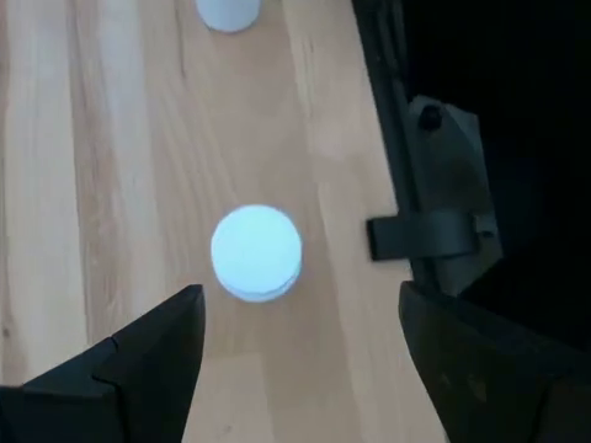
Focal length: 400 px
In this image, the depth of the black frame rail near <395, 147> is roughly 24.7 cm.
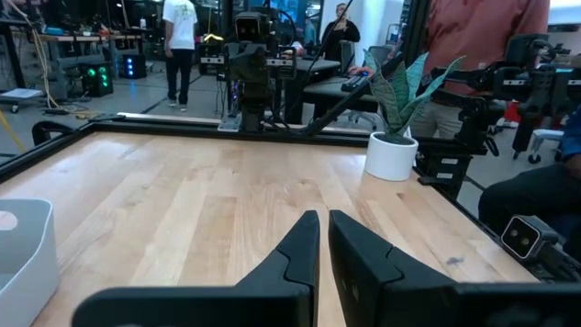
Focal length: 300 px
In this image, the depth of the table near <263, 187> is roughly 52.2 cm.
